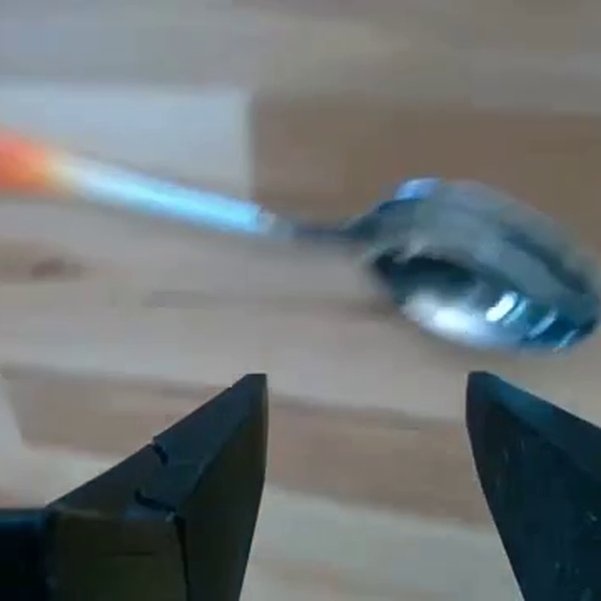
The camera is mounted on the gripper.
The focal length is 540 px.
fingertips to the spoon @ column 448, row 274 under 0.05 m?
yes
